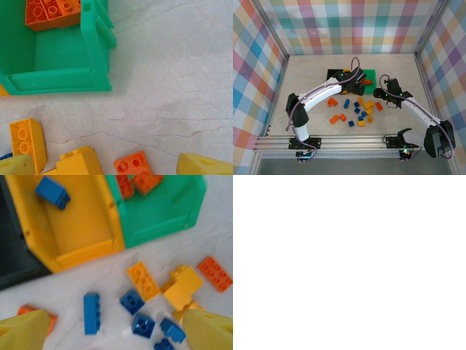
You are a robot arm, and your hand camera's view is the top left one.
I want to know how far the point at <58, 155> is from the camera.
(a) 21.1 centimetres
(b) 9.7 centimetres
(c) 4.4 centimetres
Answer: (a)
nearer the camera? the point at <108, 88> or the point at <77, 127>
(a) the point at <77, 127>
(b) the point at <108, 88>
Answer: (b)
the depth at the point at <186, 65>?
(a) 5.0 centimetres
(b) 9.7 centimetres
(c) 18.7 centimetres
Answer: (c)
The point at <185, 106>: less than 40 centimetres from camera?
(a) No
(b) Yes
Answer: (b)
Depth of the point at <60, 153> from the viewer?
(a) 10.4 centimetres
(b) 21.1 centimetres
(c) 5.1 centimetres
Answer: (b)
